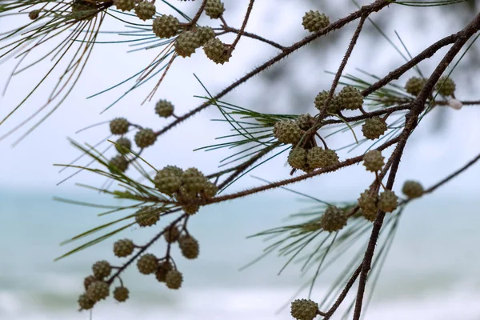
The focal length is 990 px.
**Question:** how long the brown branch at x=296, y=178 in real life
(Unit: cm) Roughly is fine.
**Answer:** 12 cm

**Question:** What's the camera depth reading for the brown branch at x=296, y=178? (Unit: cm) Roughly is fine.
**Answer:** 55 cm

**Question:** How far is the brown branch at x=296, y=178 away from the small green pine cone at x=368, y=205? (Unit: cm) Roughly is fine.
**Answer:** 4 cm

